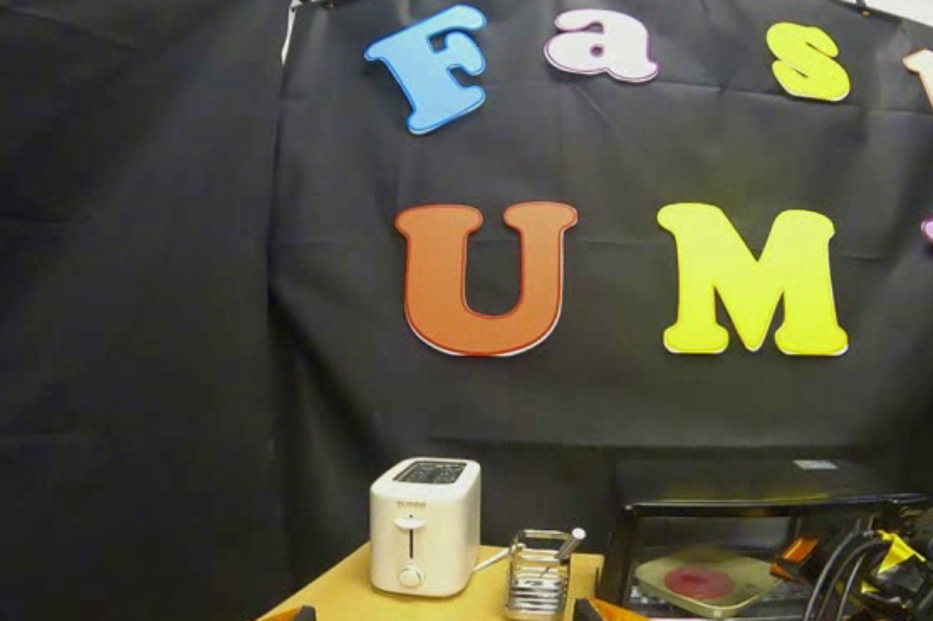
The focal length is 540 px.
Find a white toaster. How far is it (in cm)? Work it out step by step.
Position in the image: (428, 490)
Edge pixels: (370, 527), (479, 527)
Size in pixels = 479 - 370 = 109 px
Physical size ≈ 13.0 cm
Distance = focal length * physical size / size in pixels = 540 * 13.0 / 109 = 64.4 cm
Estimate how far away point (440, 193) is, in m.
0.908
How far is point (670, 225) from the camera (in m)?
0.829
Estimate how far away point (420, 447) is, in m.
0.909
